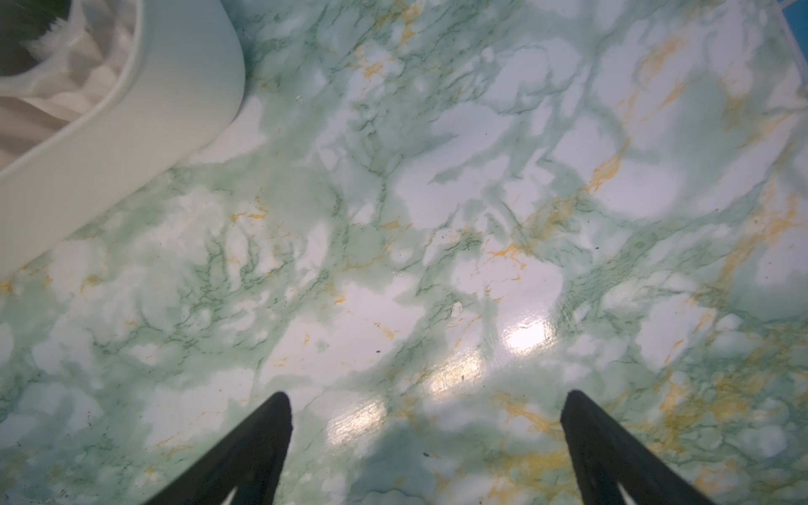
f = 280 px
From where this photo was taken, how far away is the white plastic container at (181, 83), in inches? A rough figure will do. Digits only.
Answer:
5
